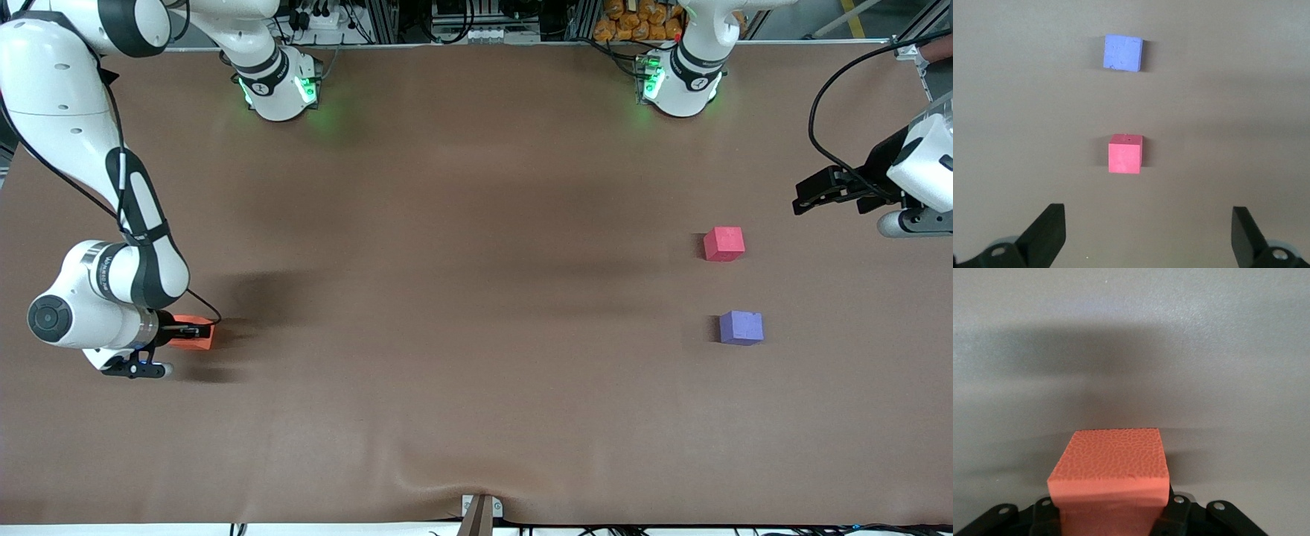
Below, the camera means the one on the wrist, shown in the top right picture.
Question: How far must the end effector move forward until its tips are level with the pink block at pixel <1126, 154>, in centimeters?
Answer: 37.0 centimeters

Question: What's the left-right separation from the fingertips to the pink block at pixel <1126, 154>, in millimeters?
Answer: 67 millimeters to the left

